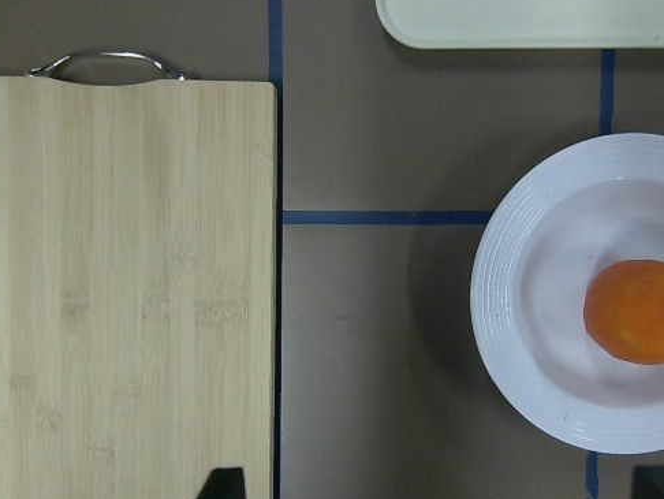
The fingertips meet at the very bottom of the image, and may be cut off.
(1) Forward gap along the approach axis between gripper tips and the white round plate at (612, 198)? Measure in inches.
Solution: 11.9 in along the approach axis.
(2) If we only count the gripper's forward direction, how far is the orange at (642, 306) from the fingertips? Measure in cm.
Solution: About 24.5 cm.
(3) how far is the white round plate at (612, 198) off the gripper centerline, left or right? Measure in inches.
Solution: I'd say 5.8 in right.
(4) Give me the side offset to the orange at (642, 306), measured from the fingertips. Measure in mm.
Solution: Best guess: 151 mm right.
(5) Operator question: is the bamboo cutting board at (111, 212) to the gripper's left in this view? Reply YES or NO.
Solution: YES
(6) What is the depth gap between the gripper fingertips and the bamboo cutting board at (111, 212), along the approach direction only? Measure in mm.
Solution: 300 mm along the approach axis.
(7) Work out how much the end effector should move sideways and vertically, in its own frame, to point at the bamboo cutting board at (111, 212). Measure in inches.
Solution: It's 8.3 in left and 2.1 in up.
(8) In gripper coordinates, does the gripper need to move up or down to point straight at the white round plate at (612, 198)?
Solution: It's up in the gripper's frame.
